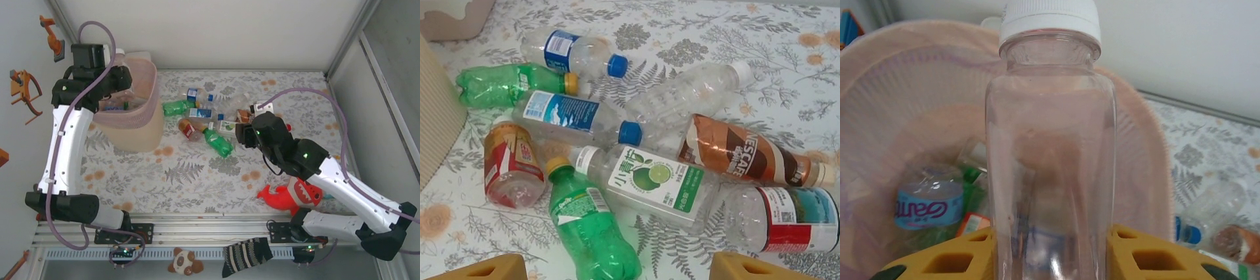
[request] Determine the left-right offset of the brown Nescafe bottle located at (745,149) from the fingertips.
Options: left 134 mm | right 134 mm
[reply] right 134 mm
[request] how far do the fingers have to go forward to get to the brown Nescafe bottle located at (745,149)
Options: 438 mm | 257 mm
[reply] 257 mm
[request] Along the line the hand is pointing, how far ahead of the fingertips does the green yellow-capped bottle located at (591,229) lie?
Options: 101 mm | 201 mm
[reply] 201 mm
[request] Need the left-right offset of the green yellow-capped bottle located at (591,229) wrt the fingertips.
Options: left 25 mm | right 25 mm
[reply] left 25 mm
